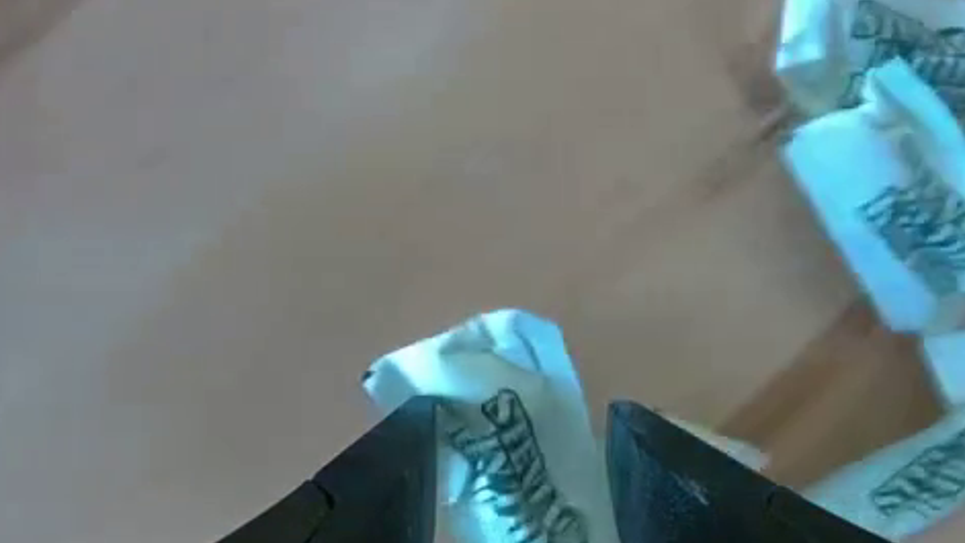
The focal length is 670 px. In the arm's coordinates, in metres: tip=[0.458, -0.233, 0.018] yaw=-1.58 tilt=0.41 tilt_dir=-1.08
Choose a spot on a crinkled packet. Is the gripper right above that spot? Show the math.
Crinkled packet: at (937, 222)
Where the gripper would land: (531, 436)
Offset right in the picture ≈ 0.073 m
Offset up in the picture ≈ 0.035 m
Picture right, in the arm's axes = (cos(yaw), sin(yaw)) = (cos(-1.58), sin(-1.58)) = (-0.009, -1.000)
Picture up, in the arm's axes = (-sin(yaw), cos(yaw)) = (1.000, -0.009)
Move = offset right × picture right + offset up × picture up = 0.073 × (-0.009, -1.000) + 0.035 × (1.000, -0.009) = (0.034, -0.073) m
New position = tip + move = (0.458, -0.233) + (0.034, -0.073) = (0.492, -0.306) m
Length of the move = √(0.034² + (-0.073)²) = 0.081 m
Lined up (within 0.02 m)? 0.081 ≥ 0.02, so no
